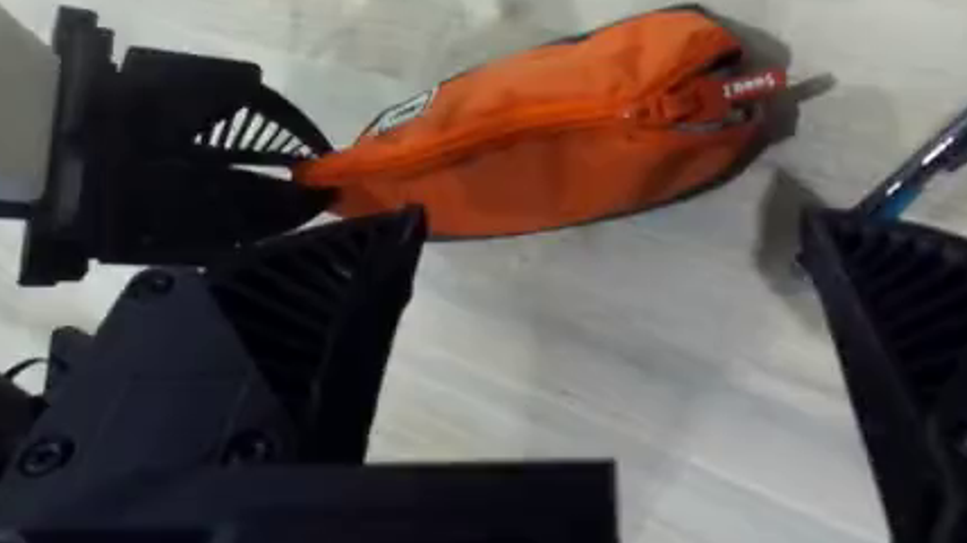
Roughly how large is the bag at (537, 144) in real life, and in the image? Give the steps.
Actual size ≈ 21.5 cm
Endpoints: (333, 207), (781, 70)
Size in the image = √((781 - 333)² + (207 - 70)²) = 468 px
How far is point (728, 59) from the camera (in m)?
0.343
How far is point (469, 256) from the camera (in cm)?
45.8
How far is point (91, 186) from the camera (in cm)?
30.8
